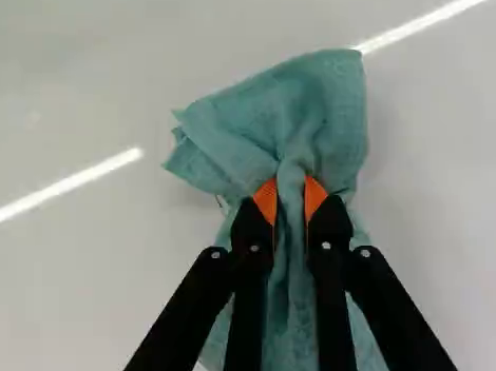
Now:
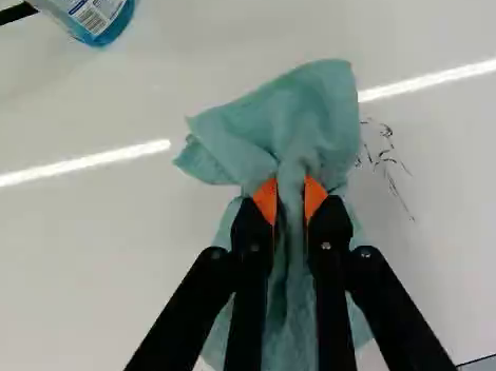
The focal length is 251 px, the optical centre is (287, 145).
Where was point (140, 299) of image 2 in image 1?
out of view
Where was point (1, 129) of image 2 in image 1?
out of view
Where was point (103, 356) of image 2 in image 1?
out of view
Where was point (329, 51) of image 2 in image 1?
[179, 59]
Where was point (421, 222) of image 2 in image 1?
hidden
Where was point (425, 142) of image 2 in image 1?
hidden
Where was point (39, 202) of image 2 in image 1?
out of view
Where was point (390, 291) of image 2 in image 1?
on the gripper
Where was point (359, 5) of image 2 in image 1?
out of view
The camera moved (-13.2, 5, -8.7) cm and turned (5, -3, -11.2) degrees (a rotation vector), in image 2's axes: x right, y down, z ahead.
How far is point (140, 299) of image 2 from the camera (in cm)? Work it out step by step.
Match in image 1: out of view, so can't triangulate
Estimated depth ≈ 27.8 cm
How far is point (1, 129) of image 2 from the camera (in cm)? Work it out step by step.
Match in image 1: out of view, so can't triangulate
Estimated depth ≈ 35.7 cm
